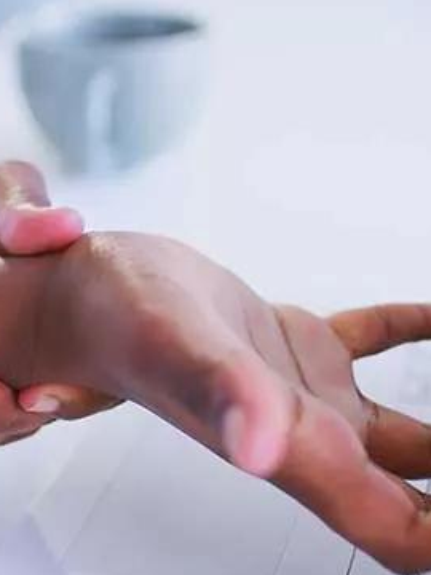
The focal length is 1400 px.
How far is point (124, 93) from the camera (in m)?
0.830
